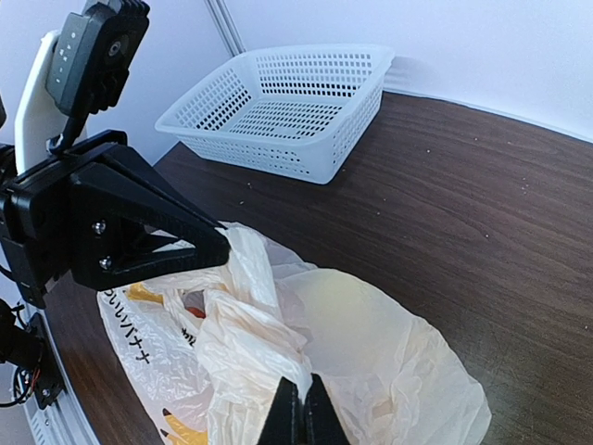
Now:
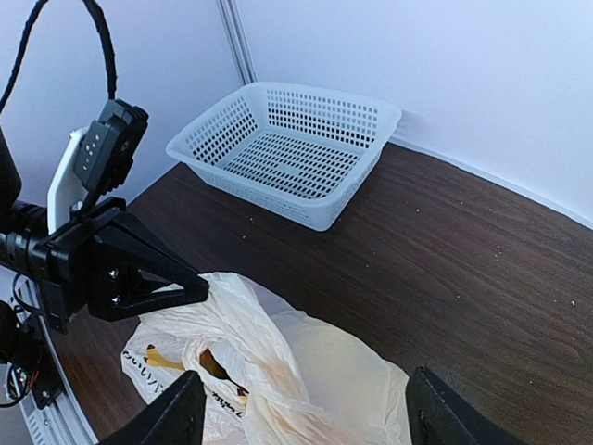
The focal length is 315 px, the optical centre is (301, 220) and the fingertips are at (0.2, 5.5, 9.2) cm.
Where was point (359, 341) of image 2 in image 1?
[372, 287]
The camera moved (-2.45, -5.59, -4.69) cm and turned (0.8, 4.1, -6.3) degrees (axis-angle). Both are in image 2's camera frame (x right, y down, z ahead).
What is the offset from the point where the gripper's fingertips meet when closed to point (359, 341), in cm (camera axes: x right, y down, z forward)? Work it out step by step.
Same point in image 1: (372, 287)
Lens distortion: too large to triangulate
Depth ≈ 28.5 cm
Right of the camera ≈ 5.7 cm
Down from the camera ≈ 11.7 cm
Offset = (right, down, depth) - fingertips = (5.7, 11.7, 28.5) - (0.2, 5.5, 9.2) = (5.5, 6.2, 19.3) cm
Between the fingers? no
